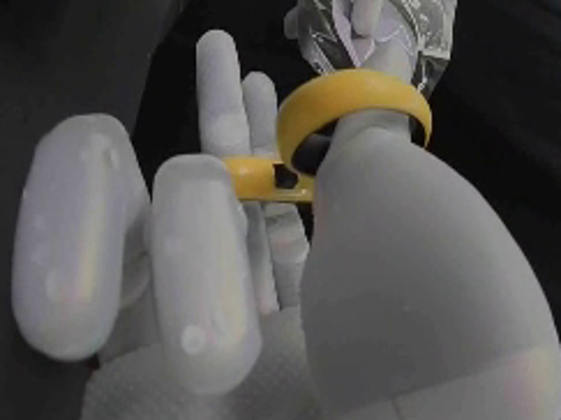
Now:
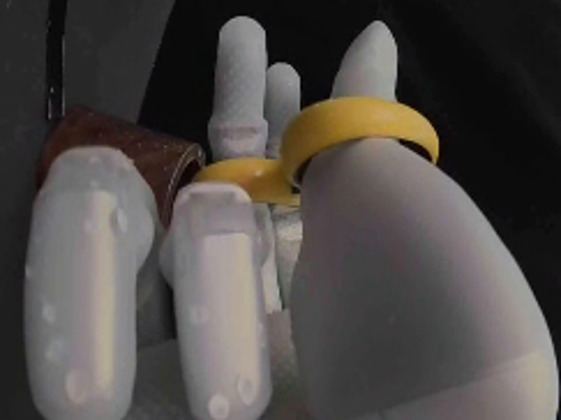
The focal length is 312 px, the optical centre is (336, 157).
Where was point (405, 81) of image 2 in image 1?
hidden
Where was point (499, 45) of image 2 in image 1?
[473, 81]
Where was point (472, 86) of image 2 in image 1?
[449, 129]
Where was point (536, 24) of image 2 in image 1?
[508, 50]
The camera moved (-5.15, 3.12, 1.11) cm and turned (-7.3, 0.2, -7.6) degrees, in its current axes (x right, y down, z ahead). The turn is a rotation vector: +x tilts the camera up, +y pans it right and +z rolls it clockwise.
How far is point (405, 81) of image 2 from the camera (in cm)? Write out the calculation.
Same point in image 1: hidden, so can't triangulate
Depth ≈ 73.0 cm
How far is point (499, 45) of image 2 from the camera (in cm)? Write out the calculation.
Same point in image 1: (473, 81)
Lens distortion: too large to triangulate
Depth ≈ 81.1 cm
